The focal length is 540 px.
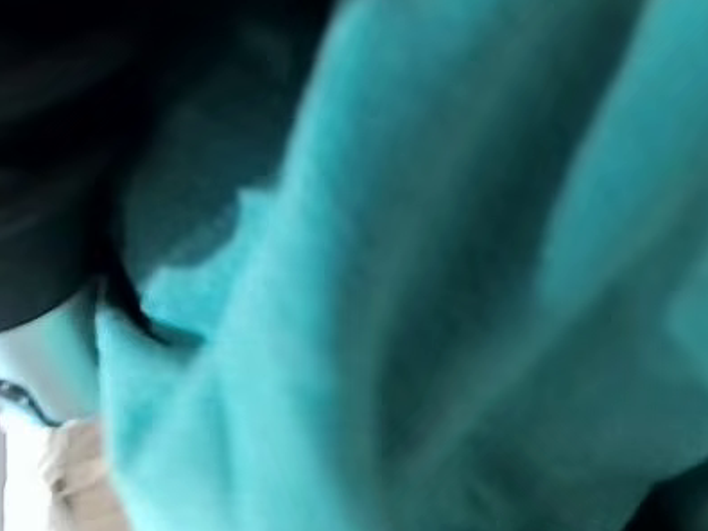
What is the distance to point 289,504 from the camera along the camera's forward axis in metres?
0.07

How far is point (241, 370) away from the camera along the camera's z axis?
0.208 feet

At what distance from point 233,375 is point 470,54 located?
4.3cm

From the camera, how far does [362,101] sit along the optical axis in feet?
0.18

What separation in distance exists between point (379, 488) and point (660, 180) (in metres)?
0.04

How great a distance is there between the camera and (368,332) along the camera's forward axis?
0.06m

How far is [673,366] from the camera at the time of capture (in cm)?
6.9

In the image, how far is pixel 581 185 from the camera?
0.06 meters

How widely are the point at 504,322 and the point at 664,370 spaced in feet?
0.06

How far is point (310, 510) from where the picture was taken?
6.4 centimetres

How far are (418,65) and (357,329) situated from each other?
0.089ft

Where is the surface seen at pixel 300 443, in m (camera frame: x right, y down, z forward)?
(-0.006, 0.021, 0.062)

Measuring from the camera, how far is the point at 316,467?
6.3 centimetres

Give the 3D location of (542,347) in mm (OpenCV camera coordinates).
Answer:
(21, 9, 66)

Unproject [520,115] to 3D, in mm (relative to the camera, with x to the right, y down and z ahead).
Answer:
(16, -15, 59)

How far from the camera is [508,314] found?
64 millimetres
